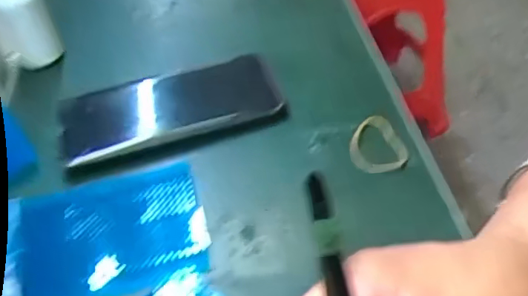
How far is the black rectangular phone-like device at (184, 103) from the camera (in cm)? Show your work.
Edge pixels: (60, 137), (272, 81)
Actual size ≈ 15.7 cm
Size in the image = √((272 - 60)² + (137 - 81)²) = 219 px
Focal length ≈ 560 px
Depth = focal length · actual size / size in the image = 560 · 15.7 / 219 = 40.1 cm
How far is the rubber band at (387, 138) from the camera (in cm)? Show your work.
Edge pixels: (348, 150), (408, 150)
Actual size ≈ 4.0 cm
Size in the image = 408 - 348 = 60 px
Depth = focal length · actual size / size in the image = 560 · 4.0 / 60 = 37.3 cm
